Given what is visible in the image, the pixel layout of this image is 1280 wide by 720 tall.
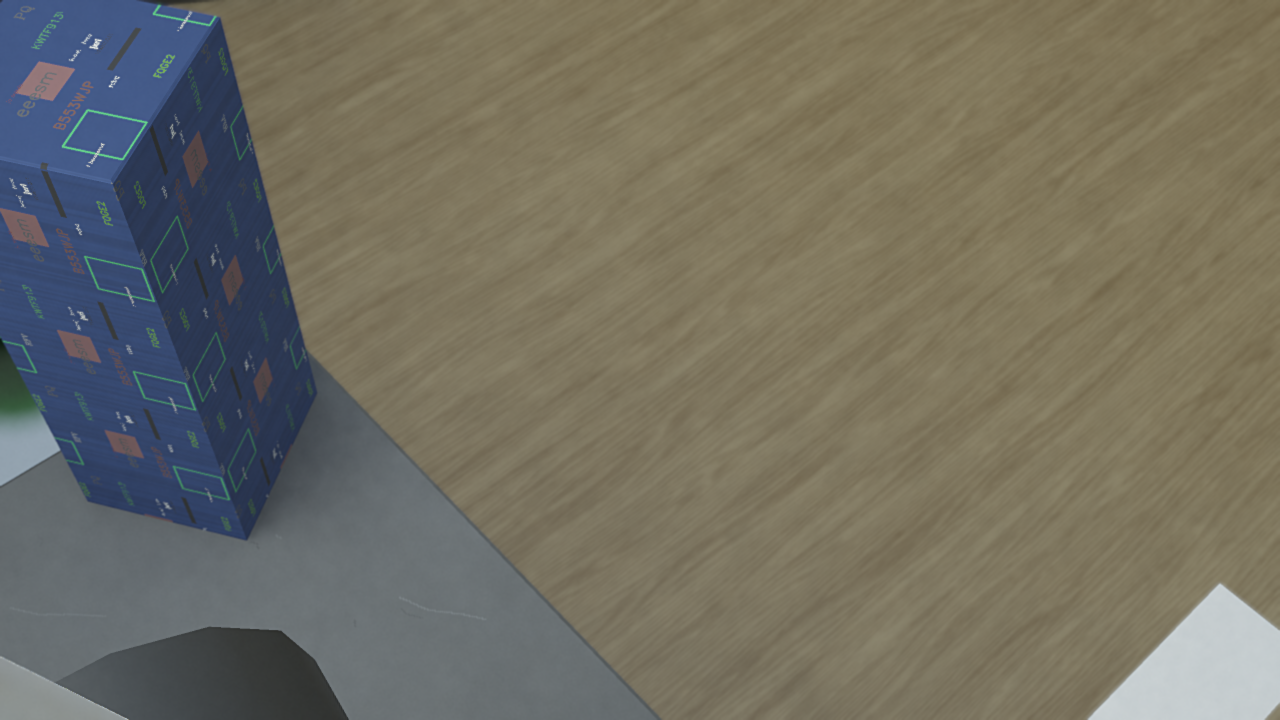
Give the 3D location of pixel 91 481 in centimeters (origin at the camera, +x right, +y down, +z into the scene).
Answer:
(-20.4, 4.5, 54.9)

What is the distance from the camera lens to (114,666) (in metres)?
0.306

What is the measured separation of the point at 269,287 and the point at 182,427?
0.059m

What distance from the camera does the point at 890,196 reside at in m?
1.887

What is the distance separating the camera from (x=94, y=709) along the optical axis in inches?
9.33

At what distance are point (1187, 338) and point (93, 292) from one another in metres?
1.550

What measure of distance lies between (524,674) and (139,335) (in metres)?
0.179

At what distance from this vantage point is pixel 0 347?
60.6 centimetres

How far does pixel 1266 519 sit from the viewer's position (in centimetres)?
161.6

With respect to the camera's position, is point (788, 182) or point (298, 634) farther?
point (788, 182)

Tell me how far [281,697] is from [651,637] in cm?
121.3

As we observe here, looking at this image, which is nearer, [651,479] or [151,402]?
[151,402]

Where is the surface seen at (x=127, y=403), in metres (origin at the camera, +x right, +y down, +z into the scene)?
(-0.171, 0.015, 0.495)

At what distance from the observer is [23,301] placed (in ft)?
1.508

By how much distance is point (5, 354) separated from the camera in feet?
1.980

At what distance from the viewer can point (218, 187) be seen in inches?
18.30

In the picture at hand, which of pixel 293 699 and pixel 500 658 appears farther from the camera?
pixel 500 658
